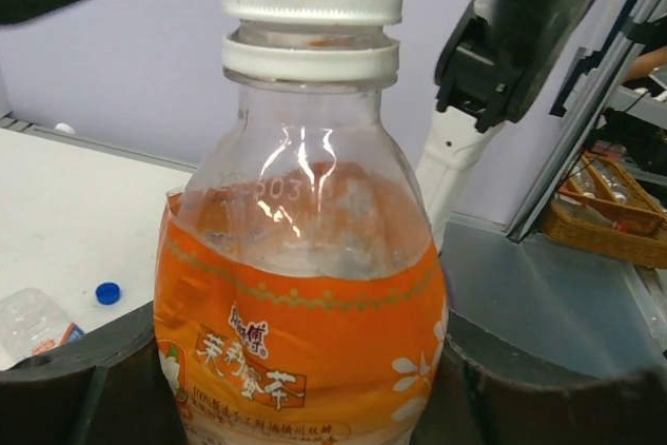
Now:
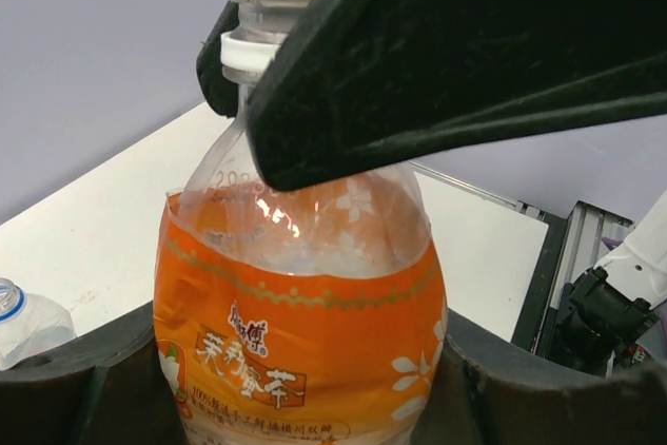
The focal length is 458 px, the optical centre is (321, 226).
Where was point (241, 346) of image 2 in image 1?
moved
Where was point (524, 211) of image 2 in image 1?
hidden
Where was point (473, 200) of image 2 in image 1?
hidden
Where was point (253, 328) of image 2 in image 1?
moved
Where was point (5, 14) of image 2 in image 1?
out of view
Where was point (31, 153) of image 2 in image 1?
out of view
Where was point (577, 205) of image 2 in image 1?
hidden
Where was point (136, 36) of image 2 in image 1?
out of view
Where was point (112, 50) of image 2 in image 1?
out of view
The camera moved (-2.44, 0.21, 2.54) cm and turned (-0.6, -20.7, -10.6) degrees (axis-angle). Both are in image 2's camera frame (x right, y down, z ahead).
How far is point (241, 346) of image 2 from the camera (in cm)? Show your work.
Same point in image 1: it moved, so can't triangulate
Depth ≈ 7.4 cm
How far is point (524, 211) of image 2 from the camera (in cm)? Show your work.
Same point in image 1: hidden, so can't triangulate
Depth ≈ 80.6 cm
